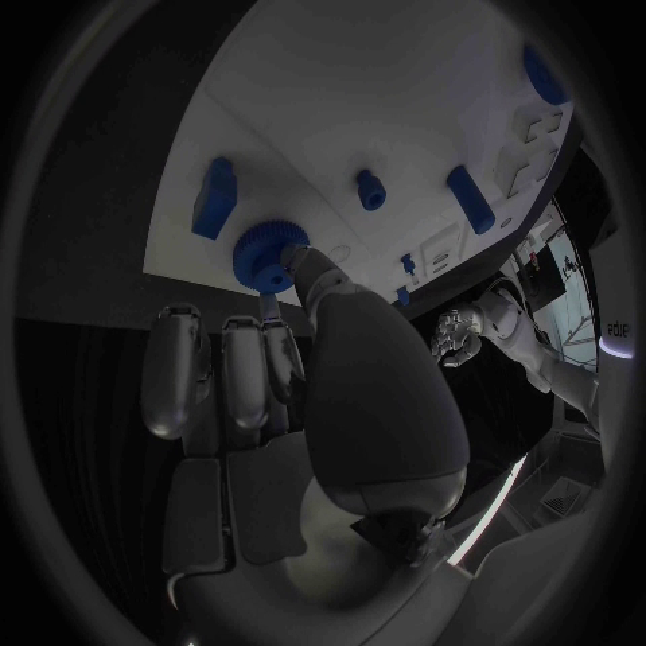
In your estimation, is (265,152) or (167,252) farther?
(167,252)

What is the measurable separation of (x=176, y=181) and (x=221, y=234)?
0.140 feet

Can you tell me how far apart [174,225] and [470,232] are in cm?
29.8

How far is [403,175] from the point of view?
0.089 metres

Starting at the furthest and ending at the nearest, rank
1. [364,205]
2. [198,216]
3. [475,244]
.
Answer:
[475,244] > [364,205] > [198,216]

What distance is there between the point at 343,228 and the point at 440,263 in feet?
0.643

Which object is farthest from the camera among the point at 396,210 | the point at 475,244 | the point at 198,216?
the point at 475,244

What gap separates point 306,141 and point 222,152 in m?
0.039

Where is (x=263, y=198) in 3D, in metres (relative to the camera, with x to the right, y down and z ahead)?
(-0.032, -0.057, 0.093)

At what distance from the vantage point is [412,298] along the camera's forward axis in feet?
1.316

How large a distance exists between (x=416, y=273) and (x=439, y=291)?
0.233 m

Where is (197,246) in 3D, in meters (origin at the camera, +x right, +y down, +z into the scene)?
(-0.083, -0.041, 0.104)

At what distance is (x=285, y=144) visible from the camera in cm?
6.2

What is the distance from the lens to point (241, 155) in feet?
0.223

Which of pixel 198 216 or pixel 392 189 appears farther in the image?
pixel 392 189

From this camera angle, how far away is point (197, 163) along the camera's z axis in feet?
0.203

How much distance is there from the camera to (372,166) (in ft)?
0.266

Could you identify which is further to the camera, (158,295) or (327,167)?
(158,295)

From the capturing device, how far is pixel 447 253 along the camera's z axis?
211 millimetres

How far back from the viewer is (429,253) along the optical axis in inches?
7.89

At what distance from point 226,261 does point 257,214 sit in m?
0.044

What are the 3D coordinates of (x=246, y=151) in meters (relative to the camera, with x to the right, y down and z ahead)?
(-0.033, -0.064, 0.067)

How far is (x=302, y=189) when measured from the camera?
96 millimetres
